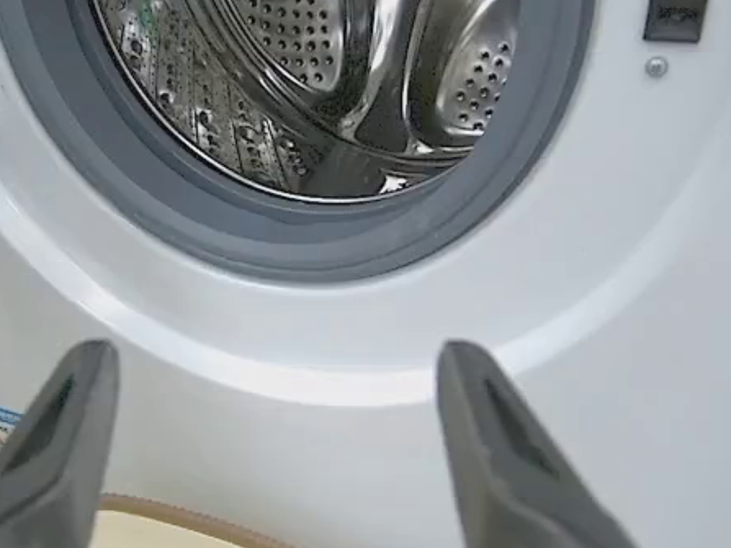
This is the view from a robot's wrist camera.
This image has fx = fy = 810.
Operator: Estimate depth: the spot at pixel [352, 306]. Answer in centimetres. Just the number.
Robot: 49.2
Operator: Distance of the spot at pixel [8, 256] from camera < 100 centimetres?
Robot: Yes.
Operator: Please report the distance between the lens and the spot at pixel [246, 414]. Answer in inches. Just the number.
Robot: 21.7
